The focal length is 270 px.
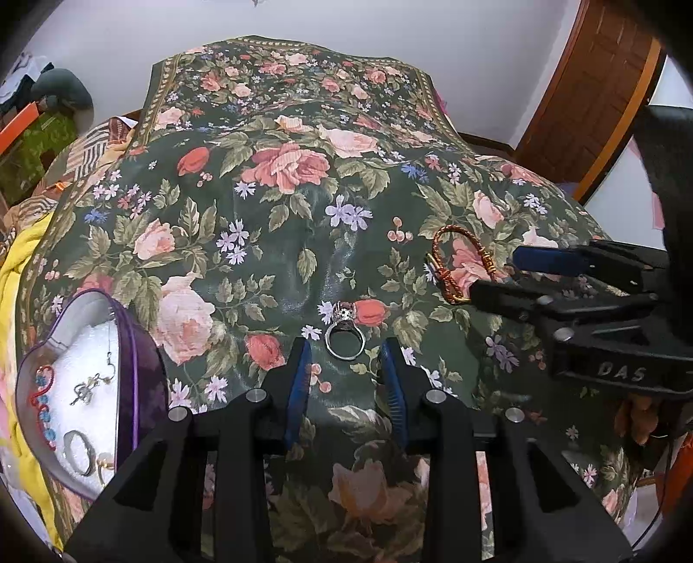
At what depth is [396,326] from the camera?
0.483 feet

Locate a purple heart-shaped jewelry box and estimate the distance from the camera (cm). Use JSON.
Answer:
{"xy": [143, 381], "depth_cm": 8.0}

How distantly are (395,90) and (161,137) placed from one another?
58.9cm

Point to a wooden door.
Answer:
(607, 87)

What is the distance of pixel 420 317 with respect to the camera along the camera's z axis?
15.4 cm

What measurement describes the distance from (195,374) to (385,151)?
8.69 inches

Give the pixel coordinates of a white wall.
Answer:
(390, 26)

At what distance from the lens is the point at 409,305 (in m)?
0.158

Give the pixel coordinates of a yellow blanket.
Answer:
(17, 269)

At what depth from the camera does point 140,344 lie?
9.0cm

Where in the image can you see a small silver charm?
(87, 389)

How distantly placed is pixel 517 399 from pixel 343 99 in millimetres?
574

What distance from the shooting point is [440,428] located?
0.062 meters

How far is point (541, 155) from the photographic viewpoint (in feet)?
4.706

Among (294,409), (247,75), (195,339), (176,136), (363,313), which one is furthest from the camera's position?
(247,75)

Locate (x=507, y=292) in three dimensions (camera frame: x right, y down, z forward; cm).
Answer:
(8.2, 0.7, 11.9)

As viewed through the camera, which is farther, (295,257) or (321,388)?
(295,257)

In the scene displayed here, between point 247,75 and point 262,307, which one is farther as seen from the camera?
point 247,75

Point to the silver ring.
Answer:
(345,335)

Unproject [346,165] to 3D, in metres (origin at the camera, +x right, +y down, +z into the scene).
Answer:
(0.000, -0.085, 0.186)

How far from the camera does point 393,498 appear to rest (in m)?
0.088

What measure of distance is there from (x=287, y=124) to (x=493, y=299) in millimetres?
214

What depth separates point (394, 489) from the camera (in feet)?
0.300
